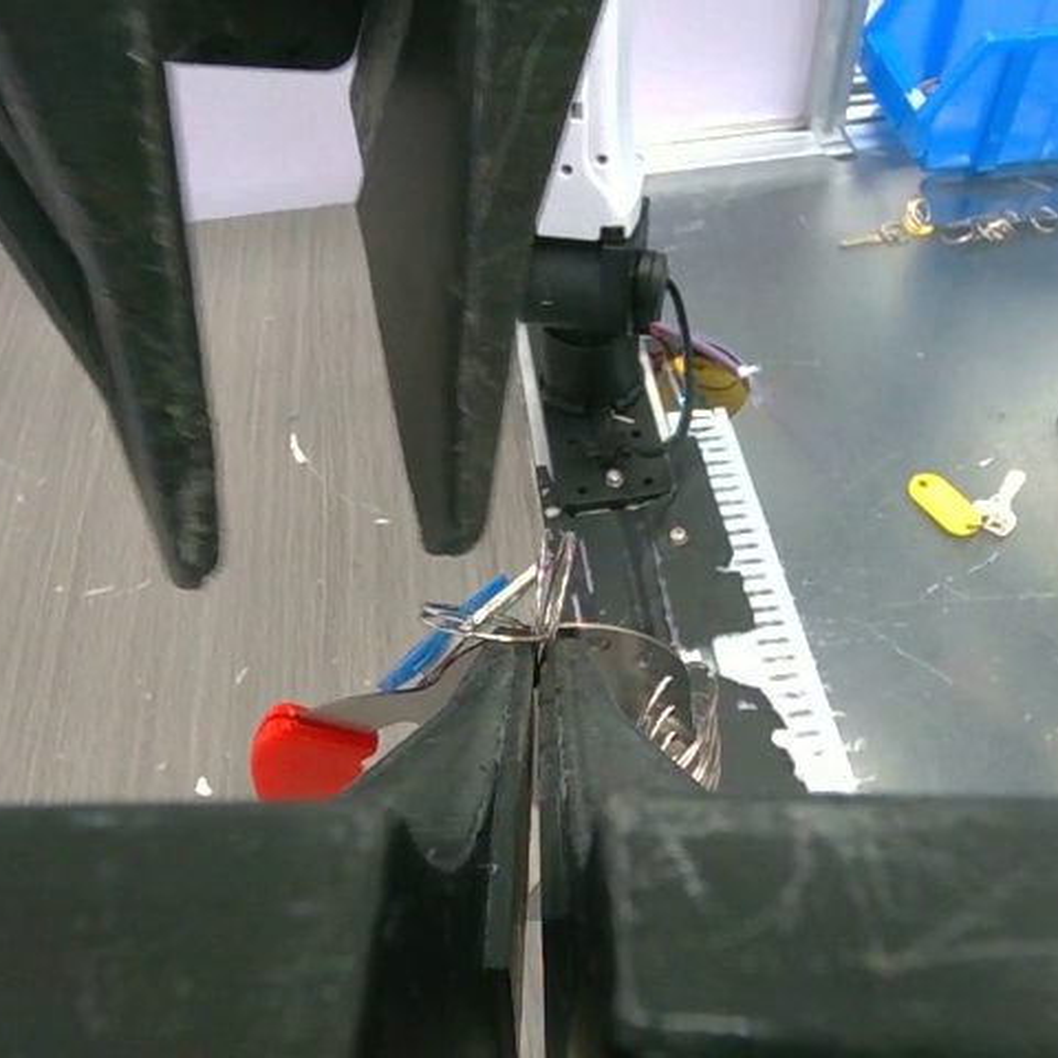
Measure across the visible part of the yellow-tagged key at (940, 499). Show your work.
Physical span ≈ 4.6 cm
Edge pixels: (917, 476), (974, 532)
Span in pixels = √((974 - 917)² + (532 - 476)²) = 80 px
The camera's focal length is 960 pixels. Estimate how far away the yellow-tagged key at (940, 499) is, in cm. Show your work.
Distance from the camera = focal length × physical span / span in pixels = 960 × 4.6 / 80 = 55.2 cm
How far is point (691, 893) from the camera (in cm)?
3.3
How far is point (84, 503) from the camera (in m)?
0.60
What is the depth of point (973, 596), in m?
0.52
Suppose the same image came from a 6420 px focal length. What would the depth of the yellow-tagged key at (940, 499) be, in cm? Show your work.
Distance from the camera = focal length × physical span / span in pixels = 6420 × 4.6 / 80 = 369.1 cm
